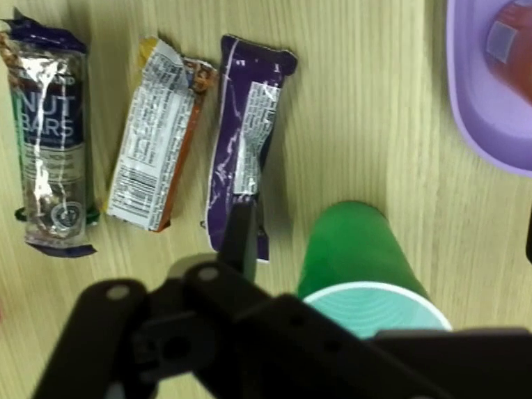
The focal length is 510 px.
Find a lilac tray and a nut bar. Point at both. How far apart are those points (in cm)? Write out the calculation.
Lilac tray: at (508, 157), depth ≈ 31.8 cm
Nut bar: at (53, 140), depth ≈ 30.7 cm
Gap across the image ≈ 27.8 cm
Depth gap = 31.8 − 30.7 = 1.1 cm
Total distance = √(gap across the image² + depth gap²) = √(27.8² + 1.1²) = 27.8 cm
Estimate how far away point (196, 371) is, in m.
0.118
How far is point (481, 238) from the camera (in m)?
0.359
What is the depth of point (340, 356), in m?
0.083
